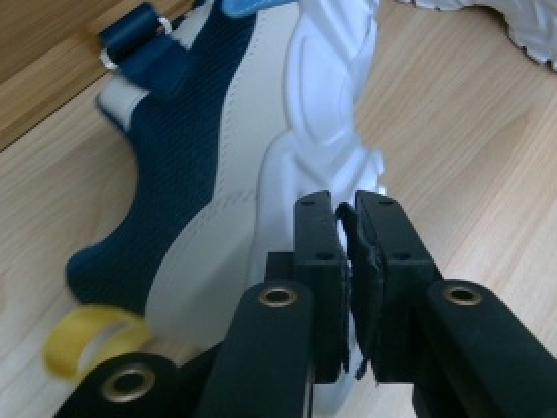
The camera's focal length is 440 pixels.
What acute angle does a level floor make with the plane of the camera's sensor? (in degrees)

24

